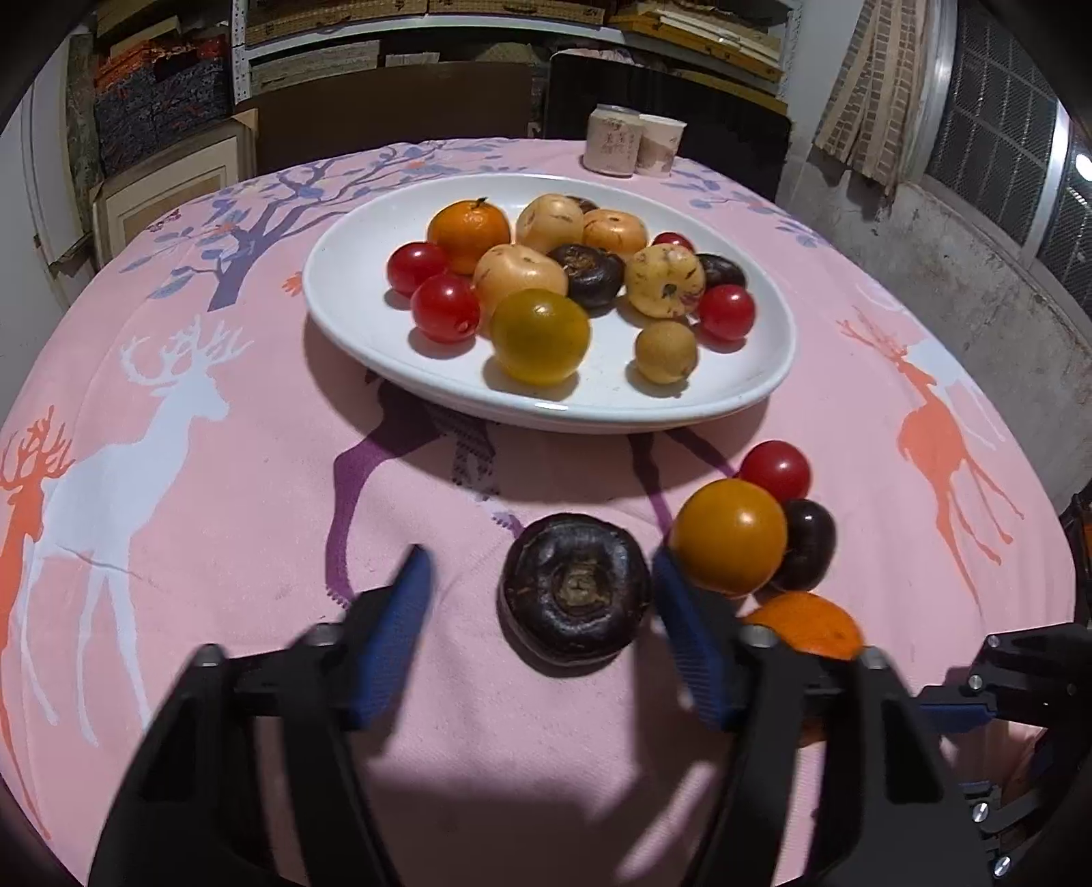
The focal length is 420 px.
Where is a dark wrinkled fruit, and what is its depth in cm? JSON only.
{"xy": [574, 586], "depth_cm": 10.4}
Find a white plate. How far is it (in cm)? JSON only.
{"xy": [350, 303], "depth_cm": 17.3}
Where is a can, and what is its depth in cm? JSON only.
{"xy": [612, 146], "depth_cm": 39.5}
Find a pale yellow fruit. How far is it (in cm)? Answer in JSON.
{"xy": [665, 278], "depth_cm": 18.2}
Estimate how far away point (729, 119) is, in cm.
102.5
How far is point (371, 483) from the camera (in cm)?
13.8
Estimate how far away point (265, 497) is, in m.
0.13
